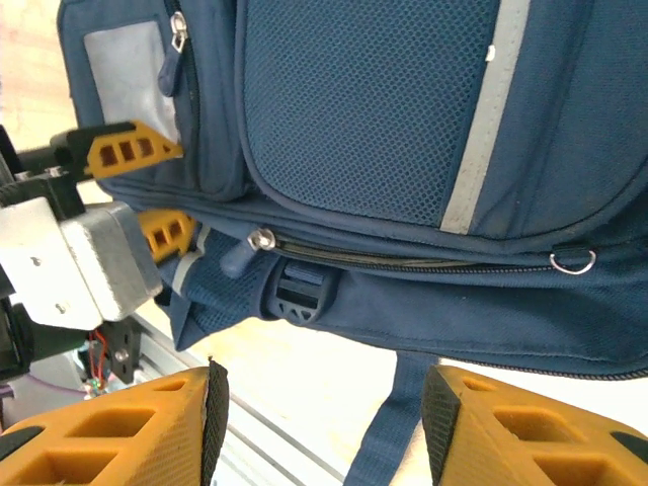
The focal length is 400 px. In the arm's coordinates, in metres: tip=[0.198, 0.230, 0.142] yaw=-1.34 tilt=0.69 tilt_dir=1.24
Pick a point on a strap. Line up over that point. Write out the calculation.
Strap: pixel (390, 435)
Going straight down, the gripper lands at: (475, 290)
Error right in the image ≈ -0.047 m
Error up in the image ≈ -0.096 m
Image right, in the arm's axes = (cos(yaw), sin(yaw)) = (cos(-1.34), sin(-1.34)) = (0.229, -0.973)
Image up, in the arm's axes = (-sin(yaw), cos(yaw)) = (0.973, 0.229)
Move = error right × image right + error up × image up = -0.047 × (0.229, -0.973) + (-0.096) × (0.973, 0.229) = (-0.104, 0.024) m
New position = tip + move = (0.198, 0.230) + (-0.104, 0.024) = (0.094, 0.254) m
Distance to move = √((-0.104)² + 0.024²) = 0.107 m
Already lined up (within 0.02 m)? 0.107 ≥ 0.02, so no
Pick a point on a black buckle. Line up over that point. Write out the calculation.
Black buckle: pixel (301, 289)
Going straight down, the gripper lands at: (475, 290)
Error right in the image ≈ -0.080 m
Error up in the image ≈ -0.002 m
Image right, in the arm's axes = (cos(yaw), sin(yaw)) = (cos(-1.34), sin(-1.34)) = (0.229, -0.973)
Image up, in the arm's axes = (-sin(yaw), cos(yaw)) = (0.973, 0.229)
Move = error right × image right + error up × image up = -0.080 × (0.229, -0.973) + (-0.002) × (0.973, 0.229) = (-0.020, 0.077) m
New position = tip + move = (0.198, 0.230) + (-0.020, 0.077) = (0.178, 0.307) m
Distance to move = √((-0.020)² + 0.077²) = 0.080 m
Already lined up (within 0.02 m)? 0.080 ≥ 0.02, so no
